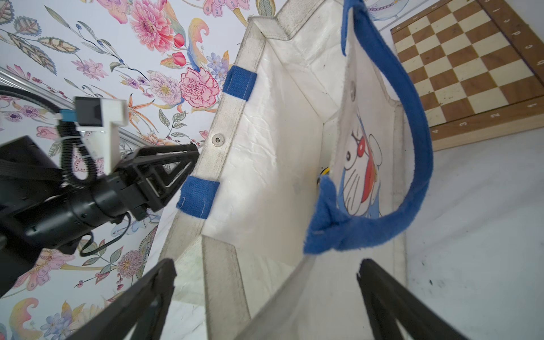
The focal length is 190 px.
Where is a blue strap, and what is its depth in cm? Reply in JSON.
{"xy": [240, 78], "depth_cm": 24.6}
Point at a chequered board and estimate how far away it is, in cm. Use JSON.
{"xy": [471, 74], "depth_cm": 24.1}
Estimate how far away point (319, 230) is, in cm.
8.0
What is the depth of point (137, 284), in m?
0.07
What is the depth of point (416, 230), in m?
0.24
